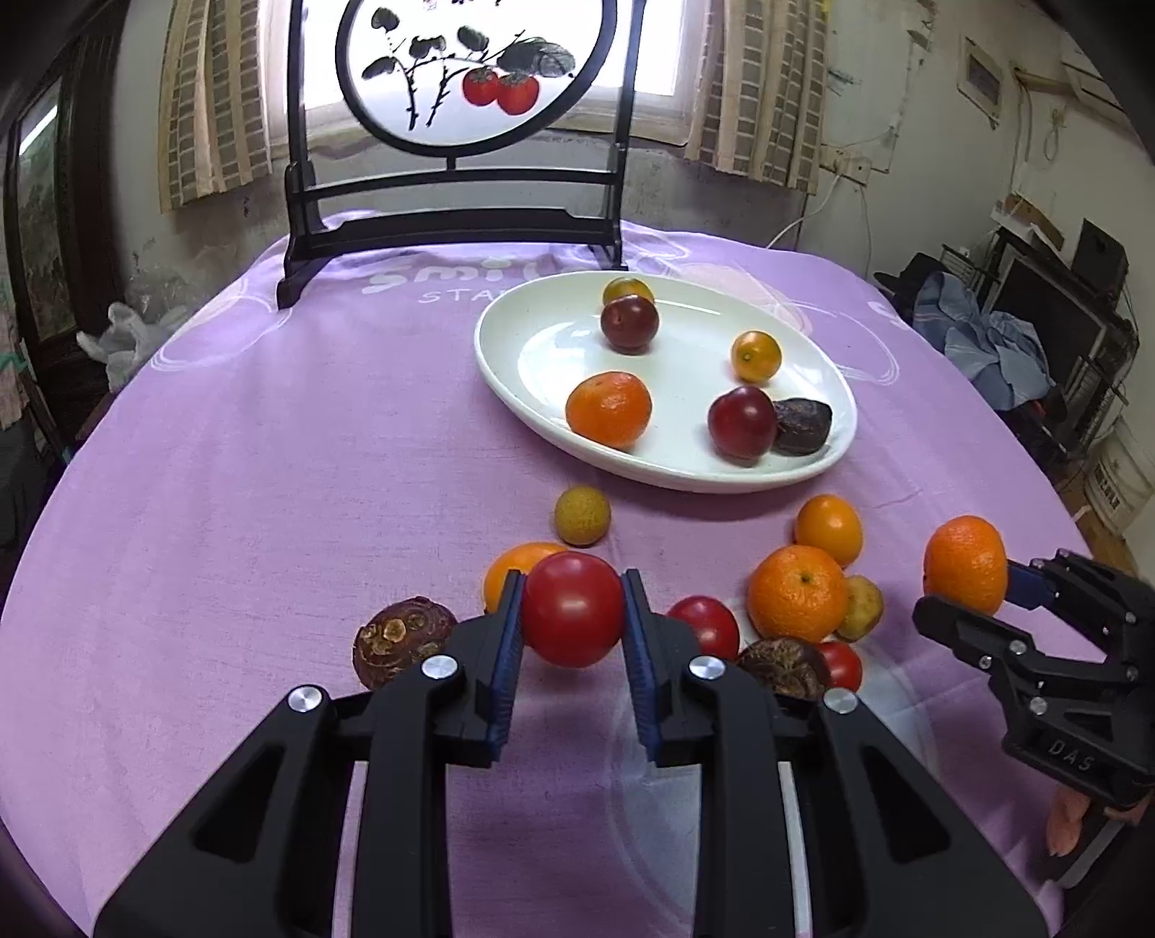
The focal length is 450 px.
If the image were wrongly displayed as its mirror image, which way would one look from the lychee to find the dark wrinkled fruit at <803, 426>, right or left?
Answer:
Left
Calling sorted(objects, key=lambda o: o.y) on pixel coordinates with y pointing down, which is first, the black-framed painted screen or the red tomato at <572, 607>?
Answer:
The black-framed painted screen
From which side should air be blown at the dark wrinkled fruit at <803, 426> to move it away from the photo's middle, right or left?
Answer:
Left
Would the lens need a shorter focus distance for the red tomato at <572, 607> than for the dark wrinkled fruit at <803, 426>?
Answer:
Yes
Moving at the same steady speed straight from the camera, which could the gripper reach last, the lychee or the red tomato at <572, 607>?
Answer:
The lychee
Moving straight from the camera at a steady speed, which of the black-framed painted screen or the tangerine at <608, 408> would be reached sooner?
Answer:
The tangerine
